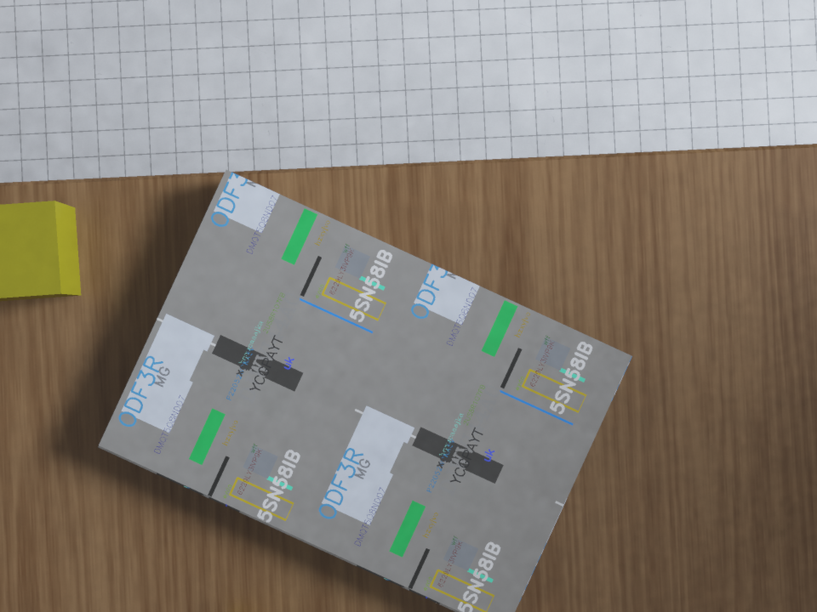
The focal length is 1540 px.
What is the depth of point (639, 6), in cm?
137.4
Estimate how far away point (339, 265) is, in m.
0.70
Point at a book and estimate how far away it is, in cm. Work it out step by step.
Pixel: (364, 400)
Endpoints: (162, 308), (568, 495)
Span in pixels = sqrt((568 - 162)^2 + (495 - 308)^2) = 447 px
Physical span ≈ 20.4 cm
Distance from the camera = focal length * physical span / span in pixels = 1540 * 20.4 / 447 = 70.3 cm
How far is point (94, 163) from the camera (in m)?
1.37
